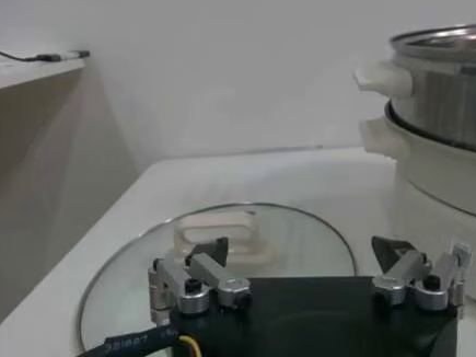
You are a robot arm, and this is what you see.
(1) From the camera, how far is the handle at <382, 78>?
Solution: 0.32 meters
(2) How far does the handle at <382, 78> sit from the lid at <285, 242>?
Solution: 0.22 meters
